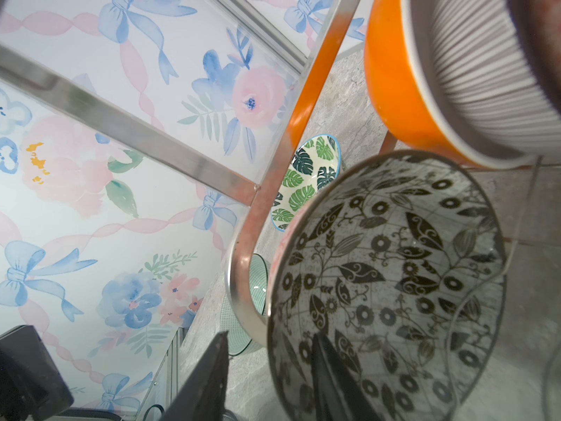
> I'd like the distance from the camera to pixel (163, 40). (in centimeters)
48.0
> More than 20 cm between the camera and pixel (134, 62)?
Yes.
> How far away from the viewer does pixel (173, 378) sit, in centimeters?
53.3
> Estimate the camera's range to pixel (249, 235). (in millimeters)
127
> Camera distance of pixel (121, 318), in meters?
0.573
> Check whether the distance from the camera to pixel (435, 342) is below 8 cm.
No.
